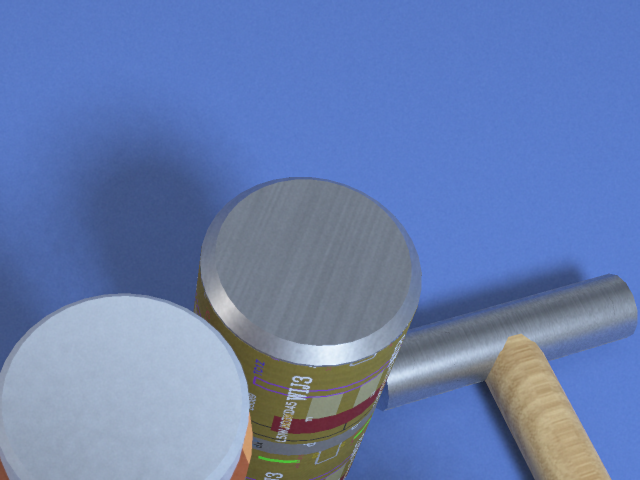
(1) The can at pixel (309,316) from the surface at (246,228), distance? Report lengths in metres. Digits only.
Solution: 0.034
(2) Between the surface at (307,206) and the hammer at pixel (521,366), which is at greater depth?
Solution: hammer at pixel (521,366)
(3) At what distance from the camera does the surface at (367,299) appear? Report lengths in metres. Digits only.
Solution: 0.354
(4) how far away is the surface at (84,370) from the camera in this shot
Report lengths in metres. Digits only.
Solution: 0.294
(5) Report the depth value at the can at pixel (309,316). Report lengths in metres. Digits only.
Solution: 0.347
